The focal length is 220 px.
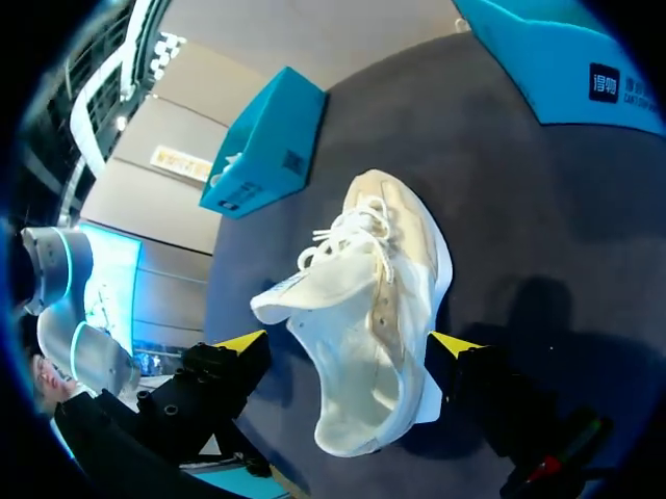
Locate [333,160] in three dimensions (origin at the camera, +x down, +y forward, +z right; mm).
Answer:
(-173, 372, -26)

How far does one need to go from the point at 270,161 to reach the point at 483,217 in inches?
13.42

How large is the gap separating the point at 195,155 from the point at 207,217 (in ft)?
2.301

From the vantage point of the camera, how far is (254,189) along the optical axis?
0.426 m

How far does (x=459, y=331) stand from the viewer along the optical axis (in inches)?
7.36

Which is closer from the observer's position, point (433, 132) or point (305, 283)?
point (305, 283)

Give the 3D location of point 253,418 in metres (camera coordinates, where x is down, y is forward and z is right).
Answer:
(0.394, 0.385, -0.228)

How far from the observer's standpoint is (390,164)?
0.285m

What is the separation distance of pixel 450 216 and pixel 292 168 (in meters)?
0.298

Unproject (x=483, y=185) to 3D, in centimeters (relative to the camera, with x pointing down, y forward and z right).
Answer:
(-7.6, 19.6, 14.7)

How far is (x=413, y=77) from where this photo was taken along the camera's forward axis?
289 mm

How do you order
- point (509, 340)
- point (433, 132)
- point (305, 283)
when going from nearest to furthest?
point (305, 283) → point (509, 340) → point (433, 132)

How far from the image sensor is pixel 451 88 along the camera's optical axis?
0.237 meters

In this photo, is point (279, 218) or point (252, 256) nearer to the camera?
point (279, 218)

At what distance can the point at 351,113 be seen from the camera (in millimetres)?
375

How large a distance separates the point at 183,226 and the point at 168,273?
0.441 m

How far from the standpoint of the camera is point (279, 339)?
36.6 cm

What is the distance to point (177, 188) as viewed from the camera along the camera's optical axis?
1507 millimetres

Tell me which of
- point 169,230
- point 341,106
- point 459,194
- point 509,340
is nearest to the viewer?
point 509,340

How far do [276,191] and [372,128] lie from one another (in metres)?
0.234

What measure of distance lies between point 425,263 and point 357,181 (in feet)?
0.387

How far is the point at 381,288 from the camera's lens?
14.0 cm

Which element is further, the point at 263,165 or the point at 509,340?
the point at 263,165
